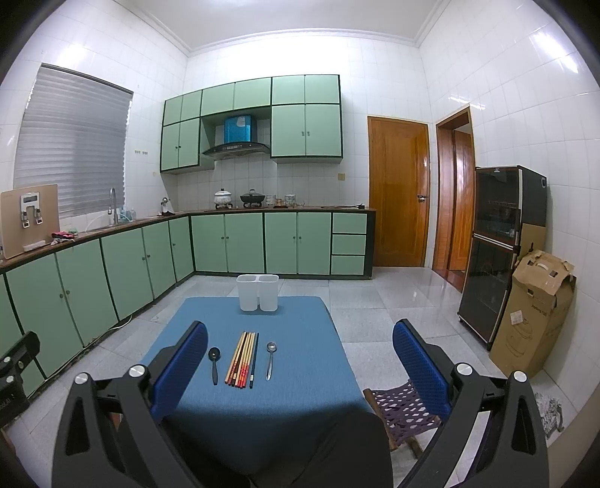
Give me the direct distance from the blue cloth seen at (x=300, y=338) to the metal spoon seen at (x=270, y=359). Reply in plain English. Roughly 13.2 centimeters in a straight line.
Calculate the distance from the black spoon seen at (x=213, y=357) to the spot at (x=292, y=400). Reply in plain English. Looks like 25.2 centimeters.
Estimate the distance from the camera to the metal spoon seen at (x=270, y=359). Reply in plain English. I'd estimate 57.9 centimeters.
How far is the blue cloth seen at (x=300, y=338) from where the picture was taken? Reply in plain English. Maybe 67.9 centimeters.
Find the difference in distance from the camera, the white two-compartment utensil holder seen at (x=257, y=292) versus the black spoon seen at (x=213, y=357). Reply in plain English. About 27.0 centimeters further away.
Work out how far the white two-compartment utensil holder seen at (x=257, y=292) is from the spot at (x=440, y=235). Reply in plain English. Looks like 284.2 centimeters.
